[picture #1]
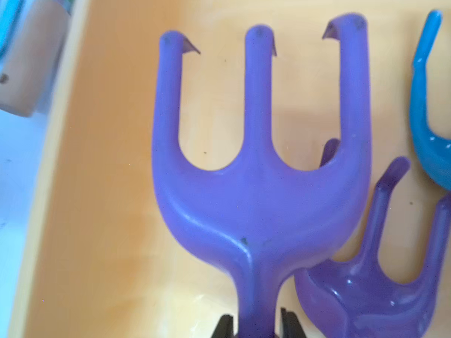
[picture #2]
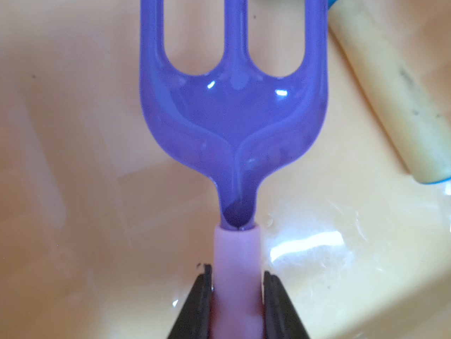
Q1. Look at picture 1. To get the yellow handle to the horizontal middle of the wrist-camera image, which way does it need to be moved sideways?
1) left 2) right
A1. 2

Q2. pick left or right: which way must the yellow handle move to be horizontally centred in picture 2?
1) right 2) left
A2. 2

